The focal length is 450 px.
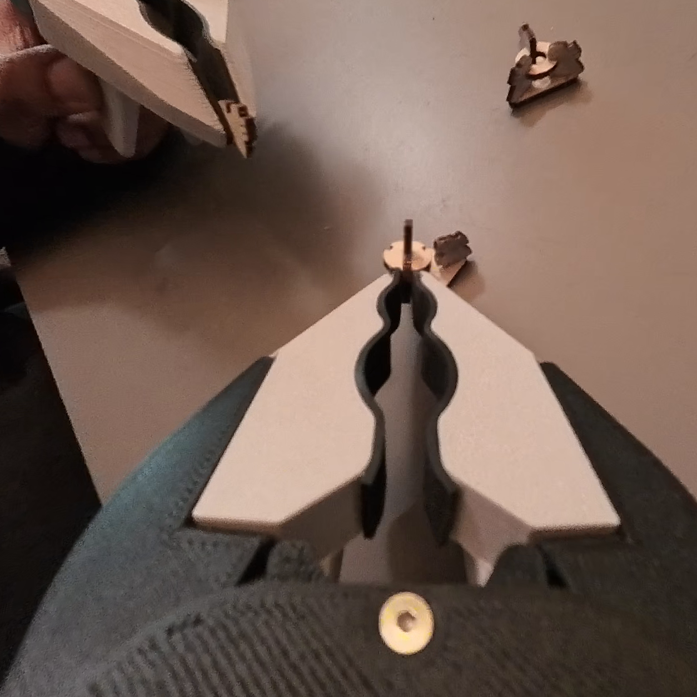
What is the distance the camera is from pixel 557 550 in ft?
0.196

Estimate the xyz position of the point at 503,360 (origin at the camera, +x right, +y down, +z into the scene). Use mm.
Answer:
(34, 2, 91)

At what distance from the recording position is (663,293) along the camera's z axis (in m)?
0.134

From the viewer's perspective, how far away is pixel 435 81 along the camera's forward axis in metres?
0.195

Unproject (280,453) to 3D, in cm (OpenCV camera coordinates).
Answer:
(-1.0, 1.7, 7.8)

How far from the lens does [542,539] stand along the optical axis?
6.2cm

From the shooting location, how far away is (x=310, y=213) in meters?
0.200

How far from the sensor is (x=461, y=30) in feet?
0.648

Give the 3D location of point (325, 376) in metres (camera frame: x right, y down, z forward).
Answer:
(-0.004, 0.005, 0.092)

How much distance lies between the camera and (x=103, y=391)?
0.706 feet

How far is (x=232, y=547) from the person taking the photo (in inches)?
2.61

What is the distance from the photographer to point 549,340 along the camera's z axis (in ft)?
0.475
